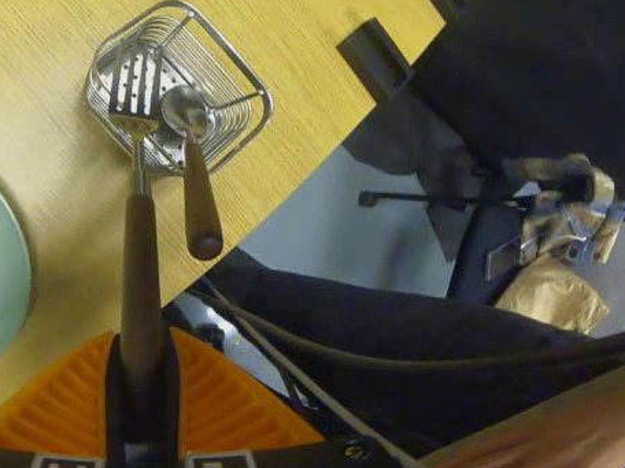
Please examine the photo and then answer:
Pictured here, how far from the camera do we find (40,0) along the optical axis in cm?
24.7

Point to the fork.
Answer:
(139, 200)

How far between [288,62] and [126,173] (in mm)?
180

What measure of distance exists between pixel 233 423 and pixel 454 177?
5.380 feet

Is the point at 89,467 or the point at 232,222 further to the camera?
the point at 232,222

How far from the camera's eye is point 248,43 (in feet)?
1.122

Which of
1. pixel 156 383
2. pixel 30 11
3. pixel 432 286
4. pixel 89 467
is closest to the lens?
pixel 89 467

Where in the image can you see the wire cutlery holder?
(218,63)

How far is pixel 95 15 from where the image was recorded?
0.272 meters

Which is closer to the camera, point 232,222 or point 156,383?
point 156,383

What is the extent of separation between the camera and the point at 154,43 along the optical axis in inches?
11.40

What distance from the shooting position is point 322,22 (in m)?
0.380

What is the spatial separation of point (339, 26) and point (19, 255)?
1.183ft

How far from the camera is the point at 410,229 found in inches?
64.90

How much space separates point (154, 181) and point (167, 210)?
0.027 meters

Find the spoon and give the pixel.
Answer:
[196,166]

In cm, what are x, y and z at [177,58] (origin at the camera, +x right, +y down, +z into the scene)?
(-9.6, -15.3, 30.4)

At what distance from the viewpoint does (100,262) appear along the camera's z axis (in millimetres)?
300

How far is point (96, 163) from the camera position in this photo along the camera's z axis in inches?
11.37

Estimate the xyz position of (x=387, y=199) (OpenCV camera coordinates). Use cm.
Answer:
(26.6, -12.9, 156.4)
